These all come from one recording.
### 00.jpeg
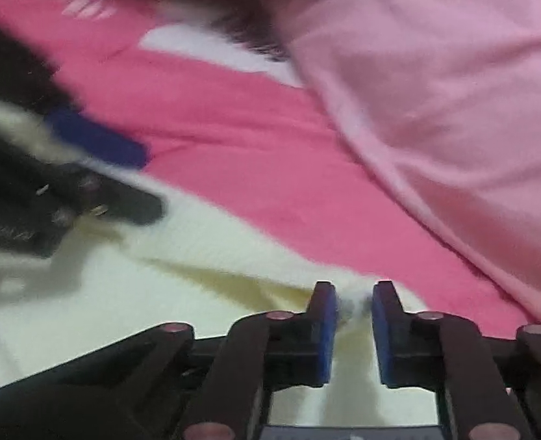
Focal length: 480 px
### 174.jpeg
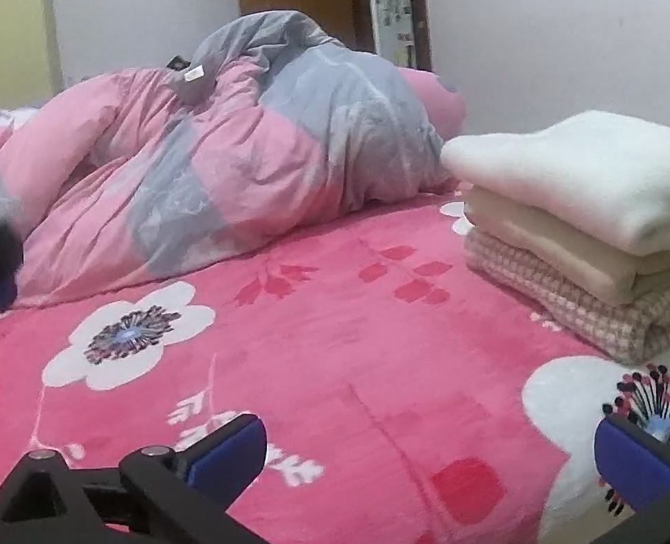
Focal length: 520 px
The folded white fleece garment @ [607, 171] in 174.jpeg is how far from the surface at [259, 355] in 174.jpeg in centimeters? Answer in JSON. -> {"value_cm": 37.0}
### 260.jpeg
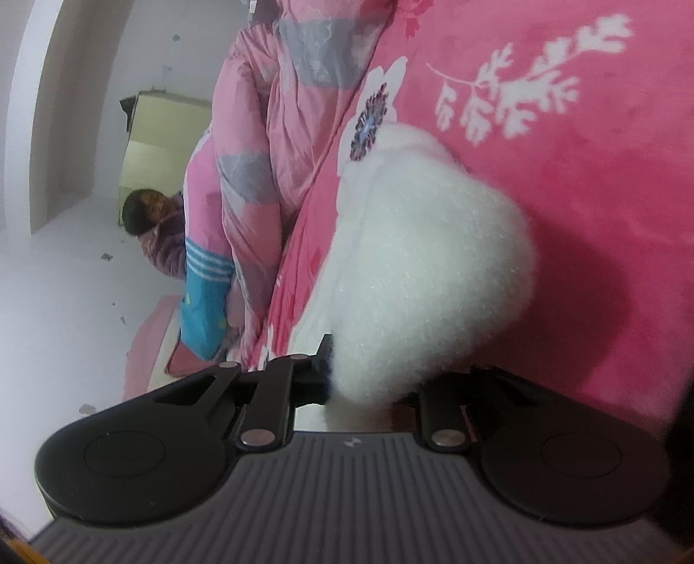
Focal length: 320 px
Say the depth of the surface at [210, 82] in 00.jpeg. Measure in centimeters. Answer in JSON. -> {"value_cm": 32.6}
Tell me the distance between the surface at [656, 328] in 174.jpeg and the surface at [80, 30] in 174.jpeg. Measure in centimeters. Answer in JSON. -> {"value_cm": 278.9}
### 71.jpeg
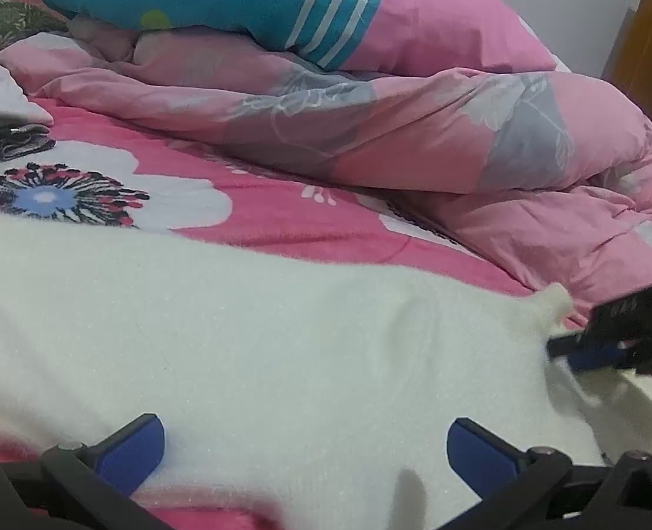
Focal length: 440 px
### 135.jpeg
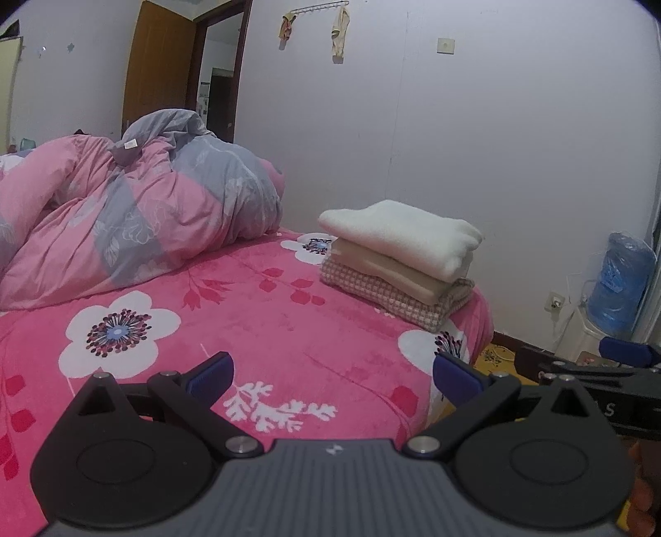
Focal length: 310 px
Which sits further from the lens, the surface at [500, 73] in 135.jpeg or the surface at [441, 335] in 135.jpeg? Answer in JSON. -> {"value": "surface at [500, 73] in 135.jpeg"}
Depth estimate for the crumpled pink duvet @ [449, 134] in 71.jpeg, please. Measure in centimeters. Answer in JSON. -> {"value_cm": 44.5}
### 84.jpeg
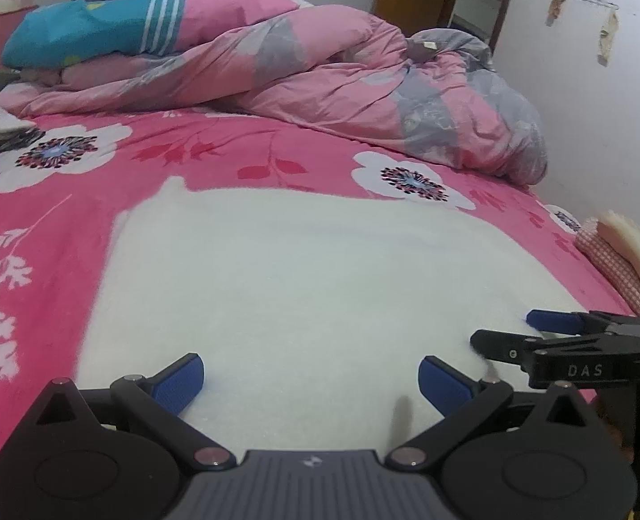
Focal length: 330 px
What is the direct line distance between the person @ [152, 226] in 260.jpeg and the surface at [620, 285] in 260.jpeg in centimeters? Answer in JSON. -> {"value_cm": 134.8}
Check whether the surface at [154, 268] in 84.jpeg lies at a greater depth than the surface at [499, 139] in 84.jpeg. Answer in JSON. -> {"value": false}
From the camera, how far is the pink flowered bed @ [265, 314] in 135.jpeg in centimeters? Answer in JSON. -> {"value_cm": 54.4}
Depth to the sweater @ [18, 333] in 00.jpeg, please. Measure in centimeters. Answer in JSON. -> {"value_cm": 17.2}
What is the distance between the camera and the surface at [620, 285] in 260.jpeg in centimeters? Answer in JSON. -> {"value_cm": 8.3}
